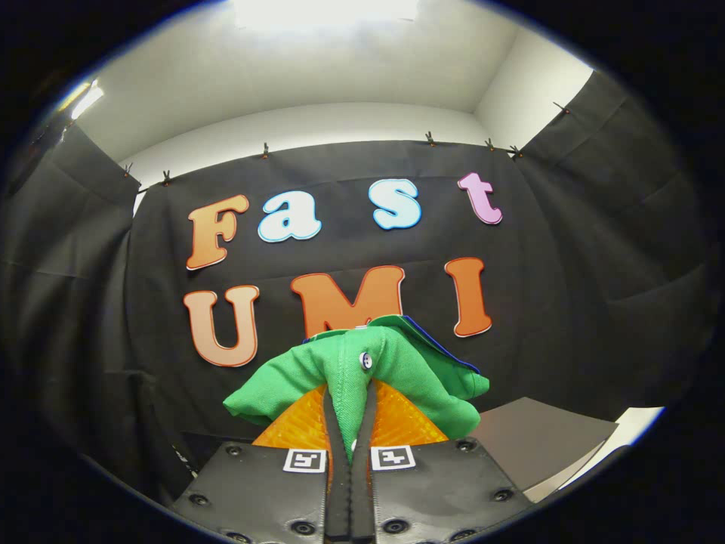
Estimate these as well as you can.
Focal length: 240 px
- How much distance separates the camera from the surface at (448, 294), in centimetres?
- Somewhere near 82.0 centimetres.
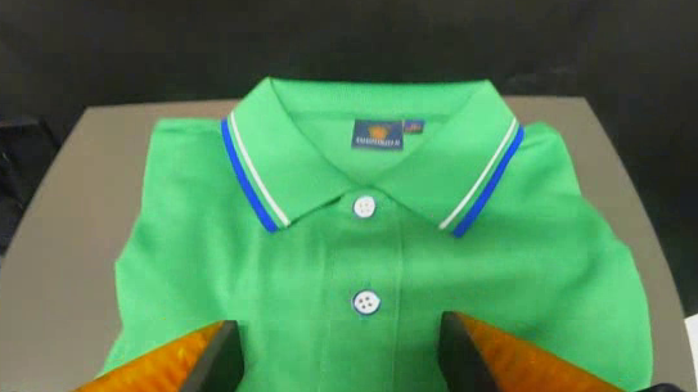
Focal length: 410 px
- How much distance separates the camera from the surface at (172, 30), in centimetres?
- Somewhere near 59.0 centimetres.
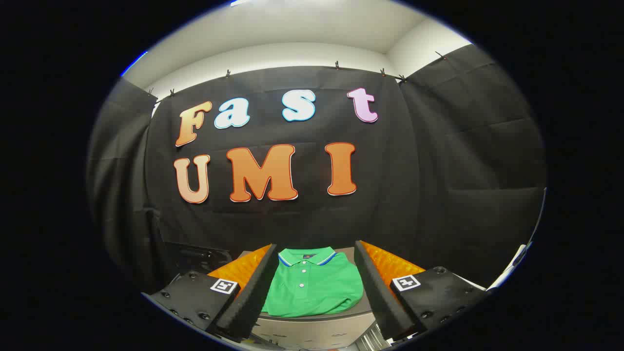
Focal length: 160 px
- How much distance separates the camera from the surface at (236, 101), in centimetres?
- Somewhere near 83.2 centimetres.
